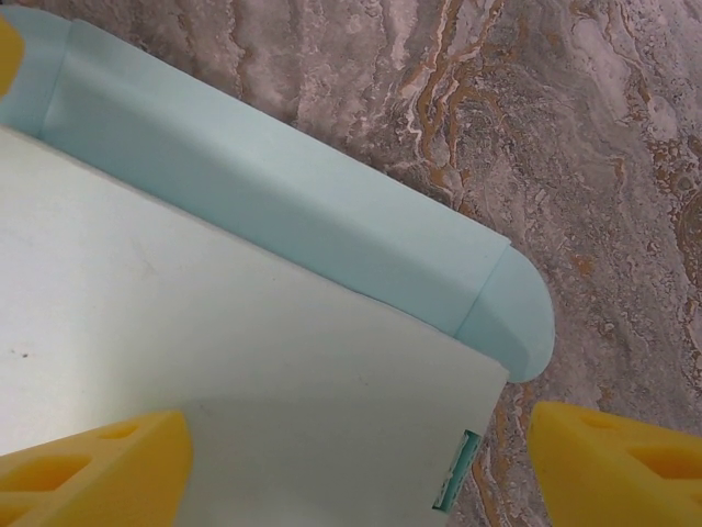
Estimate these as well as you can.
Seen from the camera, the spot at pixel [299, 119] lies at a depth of 14.3cm.
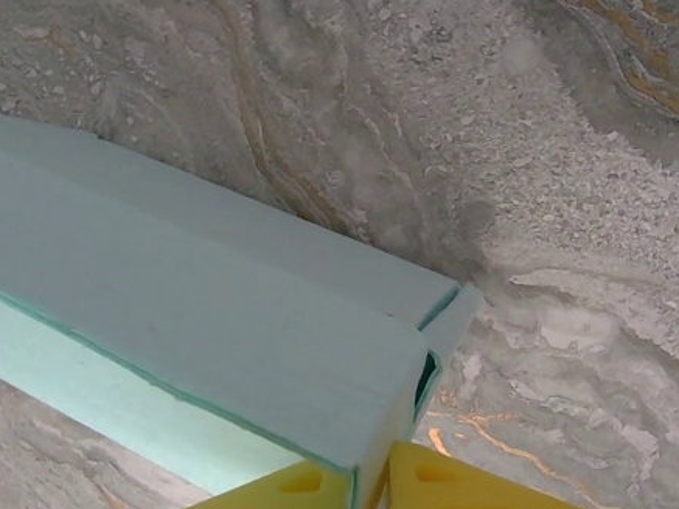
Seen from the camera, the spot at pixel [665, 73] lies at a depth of 18.8cm.
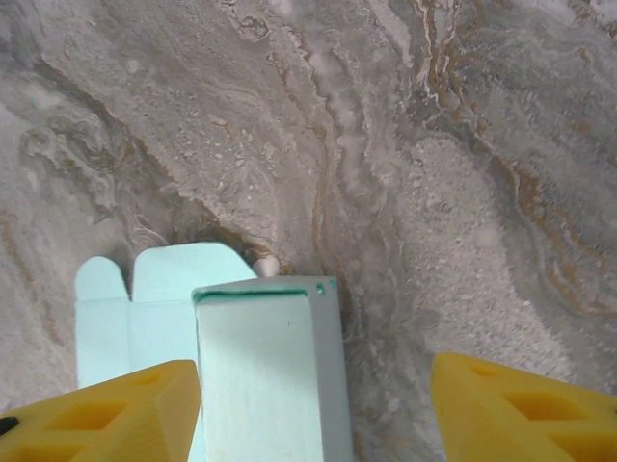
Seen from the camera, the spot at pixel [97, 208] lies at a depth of 26.6cm.
